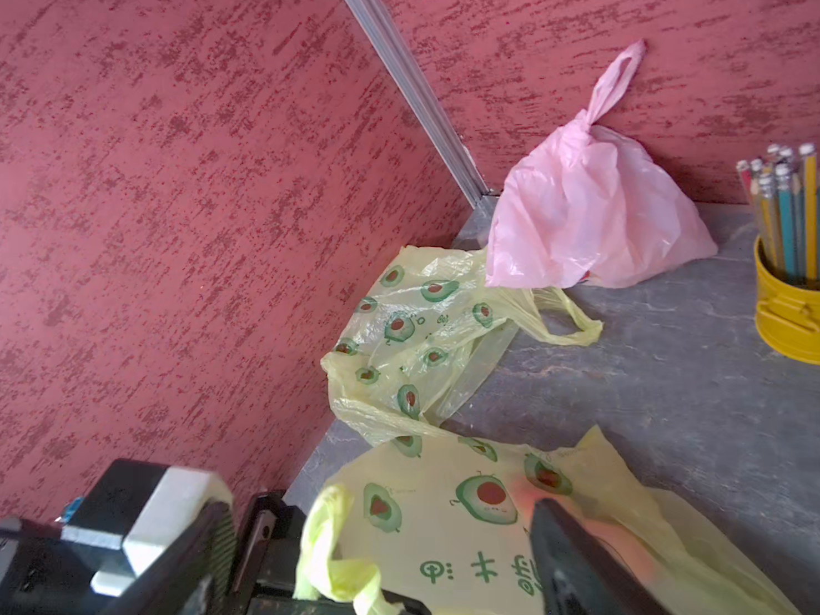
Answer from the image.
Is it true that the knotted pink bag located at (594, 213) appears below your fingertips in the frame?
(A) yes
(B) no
B
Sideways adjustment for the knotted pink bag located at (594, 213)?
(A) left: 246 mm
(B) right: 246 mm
B
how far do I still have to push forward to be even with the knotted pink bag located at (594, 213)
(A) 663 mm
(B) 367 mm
B
